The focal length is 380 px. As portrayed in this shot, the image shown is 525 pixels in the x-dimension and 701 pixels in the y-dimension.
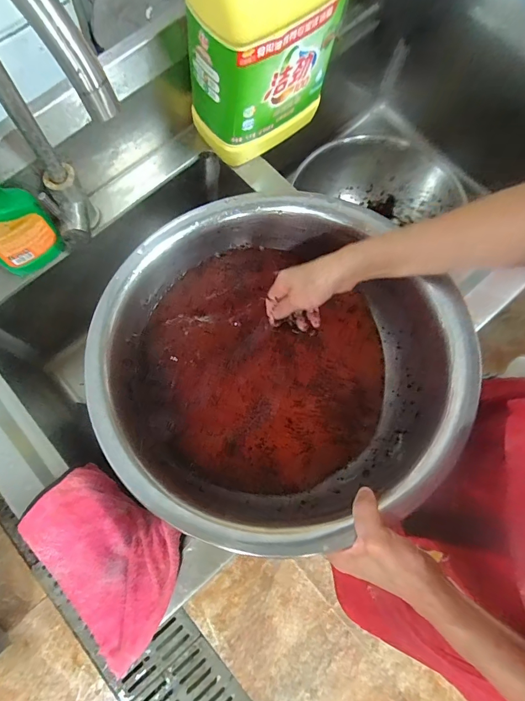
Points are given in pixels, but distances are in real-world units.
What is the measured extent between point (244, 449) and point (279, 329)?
0.167 meters

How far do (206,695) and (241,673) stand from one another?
137 mm

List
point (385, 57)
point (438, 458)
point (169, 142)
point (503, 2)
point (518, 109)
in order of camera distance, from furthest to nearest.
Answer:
point (518, 109)
point (385, 57)
point (503, 2)
point (169, 142)
point (438, 458)

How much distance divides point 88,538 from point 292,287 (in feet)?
1.353

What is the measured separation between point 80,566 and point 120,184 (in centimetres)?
58.0

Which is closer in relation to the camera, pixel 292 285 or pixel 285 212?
pixel 292 285

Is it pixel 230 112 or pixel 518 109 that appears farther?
pixel 518 109

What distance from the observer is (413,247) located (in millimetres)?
408

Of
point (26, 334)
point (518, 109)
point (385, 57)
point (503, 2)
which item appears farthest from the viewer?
point (518, 109)

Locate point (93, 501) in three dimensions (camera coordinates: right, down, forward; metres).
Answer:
(-0.233, 0.207, 0.476)

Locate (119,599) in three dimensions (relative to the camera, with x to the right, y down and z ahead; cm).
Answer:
(-18.0, 31.0, 43.2)

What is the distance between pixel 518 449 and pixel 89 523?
475mm

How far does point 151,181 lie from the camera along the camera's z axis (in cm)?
64.5

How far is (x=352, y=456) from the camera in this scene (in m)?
0.495

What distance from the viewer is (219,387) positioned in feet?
1.623

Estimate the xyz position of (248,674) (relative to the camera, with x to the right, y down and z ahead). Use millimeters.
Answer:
(-53, 1012, 1135)

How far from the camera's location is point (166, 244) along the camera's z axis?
47.8cm

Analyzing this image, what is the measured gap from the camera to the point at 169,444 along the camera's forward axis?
1.506 ft

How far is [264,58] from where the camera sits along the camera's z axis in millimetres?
486

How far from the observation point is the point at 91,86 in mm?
246

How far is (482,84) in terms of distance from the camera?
0.979 meters

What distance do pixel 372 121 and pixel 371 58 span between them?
7.01 inches

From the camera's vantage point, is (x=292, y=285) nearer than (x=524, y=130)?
Yes
